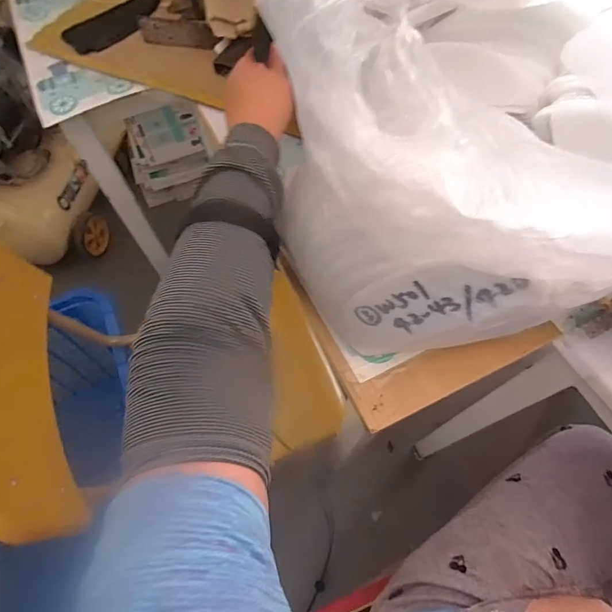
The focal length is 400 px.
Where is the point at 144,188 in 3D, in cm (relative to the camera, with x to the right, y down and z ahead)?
(-58.5, -42.8, 145.6)

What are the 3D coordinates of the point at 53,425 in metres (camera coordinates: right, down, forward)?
(-0.329, 0.156, 0.523)

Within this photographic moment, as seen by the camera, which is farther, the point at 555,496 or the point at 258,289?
the point at 555,496

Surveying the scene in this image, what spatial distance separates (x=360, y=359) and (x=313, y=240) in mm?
129

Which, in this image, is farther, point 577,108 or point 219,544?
point 577,108

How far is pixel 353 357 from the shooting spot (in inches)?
15.66

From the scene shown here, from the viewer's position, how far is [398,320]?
0.335m

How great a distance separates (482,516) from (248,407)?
430mm

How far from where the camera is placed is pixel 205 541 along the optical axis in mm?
185

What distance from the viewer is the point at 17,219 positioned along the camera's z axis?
3.697ft

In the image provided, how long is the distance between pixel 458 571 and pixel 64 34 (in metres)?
0.982

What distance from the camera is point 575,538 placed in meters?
0.515

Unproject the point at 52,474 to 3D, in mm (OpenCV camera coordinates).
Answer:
(-302, 201, 478)

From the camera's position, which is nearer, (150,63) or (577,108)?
(577,108)

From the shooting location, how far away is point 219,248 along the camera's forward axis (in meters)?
0.306

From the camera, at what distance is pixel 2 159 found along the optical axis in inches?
42.60

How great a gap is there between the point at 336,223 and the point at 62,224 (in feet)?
4.002

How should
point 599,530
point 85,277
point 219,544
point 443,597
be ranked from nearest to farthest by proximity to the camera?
point 219,544 → point 443,597 → point 599,530 → point 85,277

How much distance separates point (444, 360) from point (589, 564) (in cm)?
35.8

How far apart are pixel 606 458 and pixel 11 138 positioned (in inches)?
59.41

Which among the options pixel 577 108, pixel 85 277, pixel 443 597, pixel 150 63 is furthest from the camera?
pixel 85 277

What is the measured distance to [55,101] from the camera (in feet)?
1.927

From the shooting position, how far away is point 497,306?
0.290 meters
